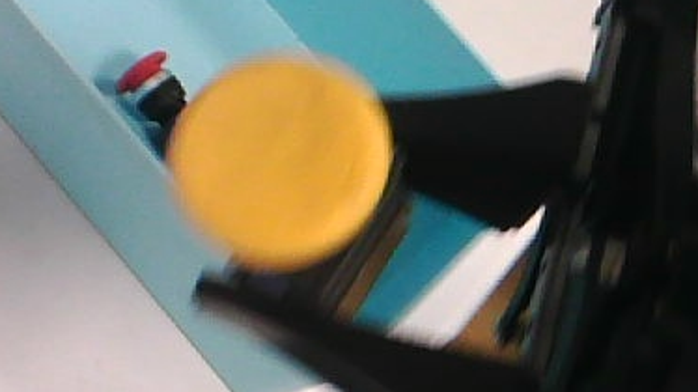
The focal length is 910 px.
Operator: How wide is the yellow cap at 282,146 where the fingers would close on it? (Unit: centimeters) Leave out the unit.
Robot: 4.0
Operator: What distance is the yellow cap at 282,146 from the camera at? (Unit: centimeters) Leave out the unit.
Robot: 16.8
